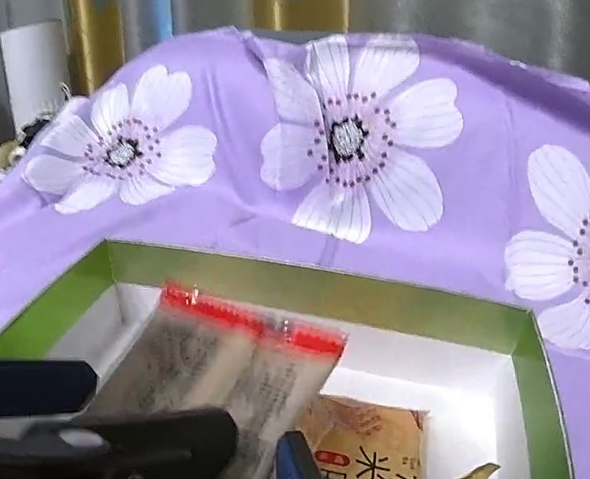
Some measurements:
From the viewpoint of this photo, the spot at pixel (524, 440) is 19 centimetres away.
Checking the spot at pixel (455, 201) against the spot at pixel (394, 291), the farther from the camera turns out to be the spot at pixel (455, 201).
The estimated distance from the spot at pixel (259, 65) to the spot at pixel (153, 450) is 48 centimetres.
Measured from the camera, the spot at pixel (571, 388) is 27 centimetres away.
In the depth comparison of the spot at pixel (259, 65) and the spot at pixel (153, 450), the closer one is the spot at pixel (153, 450).
